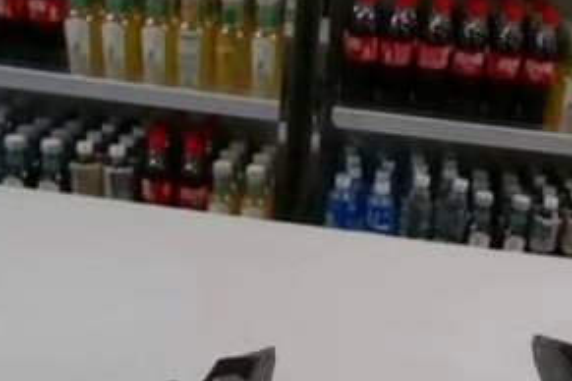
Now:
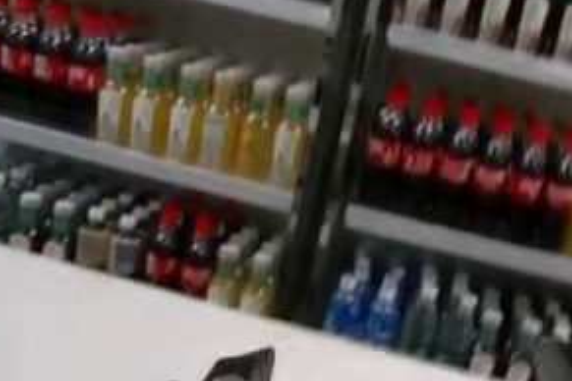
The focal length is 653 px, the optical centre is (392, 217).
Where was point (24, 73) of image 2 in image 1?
out of view
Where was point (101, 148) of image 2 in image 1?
[75, 80]
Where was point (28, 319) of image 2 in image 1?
[81, 253]
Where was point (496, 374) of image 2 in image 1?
[493, 246]
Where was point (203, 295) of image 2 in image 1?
[203, 210]
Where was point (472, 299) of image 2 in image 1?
[463, 182]
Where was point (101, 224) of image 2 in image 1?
[91, 157]
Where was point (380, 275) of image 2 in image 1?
[372, 171]
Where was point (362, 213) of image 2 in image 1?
[348, 111]
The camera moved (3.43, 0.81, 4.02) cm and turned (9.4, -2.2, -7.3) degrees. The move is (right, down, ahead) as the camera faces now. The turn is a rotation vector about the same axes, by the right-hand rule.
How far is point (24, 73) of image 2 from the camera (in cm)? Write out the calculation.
In image 1: out of view, so can't triangulate
Depth by eye: about 129.5 cm
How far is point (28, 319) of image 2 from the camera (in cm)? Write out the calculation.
In image 1: (81, 253)
Lens distortion: small
Without the rotation = (81, 253) rotated by (-9.4, 2.2, 7.3) degrees = (97, 322)
Disparity in x = 97 - 28 = 69 px
Pixels from centre = 97 - 392 = -295 px
Depth = (focal length * move right - pixels from centre * move ahead) / disparity = (653 * 3.43 - (-295) * 4.02) / 69 = (2239.79 - (-1185.9)) / 69 = 3425.69 / 69 = 49.6 cm
